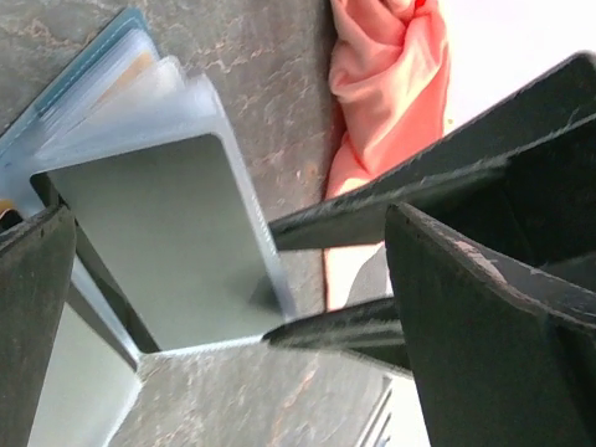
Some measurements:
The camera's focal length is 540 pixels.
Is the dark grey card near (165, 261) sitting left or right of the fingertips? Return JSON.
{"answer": "left"}
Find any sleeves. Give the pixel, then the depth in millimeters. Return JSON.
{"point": [123, 87], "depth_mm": 166}
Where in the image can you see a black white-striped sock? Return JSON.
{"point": null}
